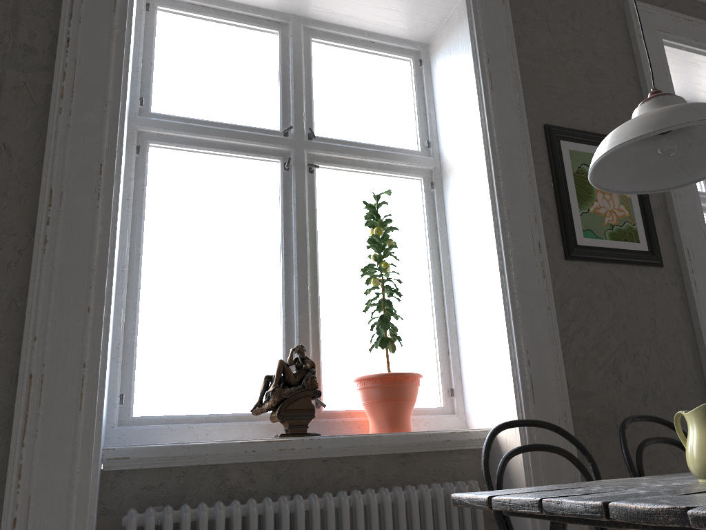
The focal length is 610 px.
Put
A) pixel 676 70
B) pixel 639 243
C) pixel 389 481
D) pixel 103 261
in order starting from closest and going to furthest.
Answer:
pixel 103 261
pixel 389 481
pixel 639 243
pixel 676 70

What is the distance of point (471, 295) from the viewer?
2503 mm

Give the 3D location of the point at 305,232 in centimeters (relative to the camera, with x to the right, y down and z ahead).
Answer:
(-30, -13, 248)

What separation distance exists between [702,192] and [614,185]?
7.53 ft

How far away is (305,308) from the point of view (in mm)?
2381

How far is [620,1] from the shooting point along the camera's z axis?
3.13 m

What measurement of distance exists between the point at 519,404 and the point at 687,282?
1065 millimetres

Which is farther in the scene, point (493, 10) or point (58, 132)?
point (493, 10)

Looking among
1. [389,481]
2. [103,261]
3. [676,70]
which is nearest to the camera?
[103,261]

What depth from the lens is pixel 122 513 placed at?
181 centimetres

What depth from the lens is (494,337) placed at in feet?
7.64

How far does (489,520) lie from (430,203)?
134cm

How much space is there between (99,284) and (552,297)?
158cm

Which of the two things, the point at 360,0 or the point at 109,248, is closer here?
the point at 109,248

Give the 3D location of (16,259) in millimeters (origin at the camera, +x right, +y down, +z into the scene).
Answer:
(-1017, -15, 1713)

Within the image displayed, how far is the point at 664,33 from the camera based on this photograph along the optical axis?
10.3ft

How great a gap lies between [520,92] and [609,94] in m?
0.56

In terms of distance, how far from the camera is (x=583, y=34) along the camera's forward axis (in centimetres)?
294

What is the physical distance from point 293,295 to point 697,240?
71.9 inches

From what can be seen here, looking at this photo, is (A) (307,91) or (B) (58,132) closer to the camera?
(B) (58,132)

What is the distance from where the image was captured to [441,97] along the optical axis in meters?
2.86

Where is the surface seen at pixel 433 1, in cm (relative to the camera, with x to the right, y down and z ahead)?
(24, -119, 275)

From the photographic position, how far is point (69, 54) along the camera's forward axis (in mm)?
1922
